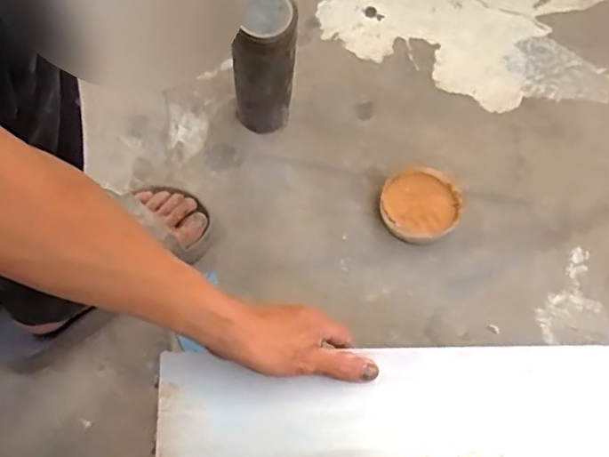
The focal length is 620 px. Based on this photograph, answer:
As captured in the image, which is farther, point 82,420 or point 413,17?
point 413,17

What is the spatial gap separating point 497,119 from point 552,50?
13.9cm

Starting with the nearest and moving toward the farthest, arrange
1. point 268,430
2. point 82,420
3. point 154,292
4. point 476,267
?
point 154,292, point 268,430, point 82,420, point 476,267

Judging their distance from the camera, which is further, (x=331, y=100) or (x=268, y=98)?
(x=331, y=100)

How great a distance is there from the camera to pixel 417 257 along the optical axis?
2.512 ft

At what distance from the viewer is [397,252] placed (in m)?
0.767

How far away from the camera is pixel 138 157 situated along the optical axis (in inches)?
30.77

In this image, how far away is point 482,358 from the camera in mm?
539

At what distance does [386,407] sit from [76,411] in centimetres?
36.3

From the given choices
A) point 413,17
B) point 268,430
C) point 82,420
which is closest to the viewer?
point 268,430

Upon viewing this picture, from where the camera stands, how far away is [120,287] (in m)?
0.416

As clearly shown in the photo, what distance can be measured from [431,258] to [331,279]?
0.418 feet

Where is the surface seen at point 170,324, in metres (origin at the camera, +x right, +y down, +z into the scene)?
(-0.098, 0.070, 0.455)

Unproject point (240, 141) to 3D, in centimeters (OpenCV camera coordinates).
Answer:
(-8.3, -11.2, 80.3)

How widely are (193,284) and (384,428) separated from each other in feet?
0.670

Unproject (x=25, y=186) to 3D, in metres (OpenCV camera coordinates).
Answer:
(-0.159, -0.024, 0.355)

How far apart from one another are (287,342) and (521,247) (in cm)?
40.8

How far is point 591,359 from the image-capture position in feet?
1.776

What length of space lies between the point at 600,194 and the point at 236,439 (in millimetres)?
572

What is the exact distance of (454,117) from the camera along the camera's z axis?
2.712 ft

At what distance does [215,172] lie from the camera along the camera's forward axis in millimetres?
785

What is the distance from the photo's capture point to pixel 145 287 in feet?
1.402

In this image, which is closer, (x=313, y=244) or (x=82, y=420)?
(x=82, y=420)
